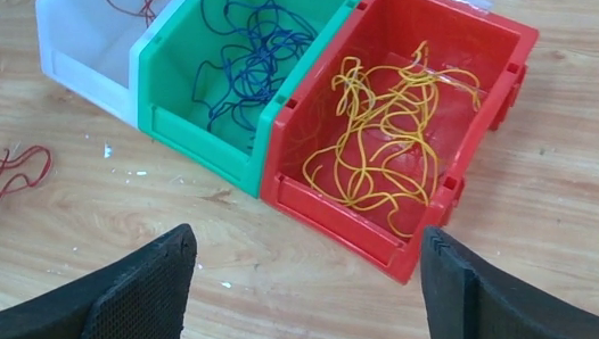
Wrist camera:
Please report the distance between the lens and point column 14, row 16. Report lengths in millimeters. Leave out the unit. 527
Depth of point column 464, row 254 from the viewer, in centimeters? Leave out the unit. 11.6
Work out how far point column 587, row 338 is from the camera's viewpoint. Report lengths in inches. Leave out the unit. 2.5
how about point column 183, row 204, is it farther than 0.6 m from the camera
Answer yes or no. no
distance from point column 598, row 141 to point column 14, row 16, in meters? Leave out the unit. 0.566
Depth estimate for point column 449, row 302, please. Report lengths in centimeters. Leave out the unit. 11.1
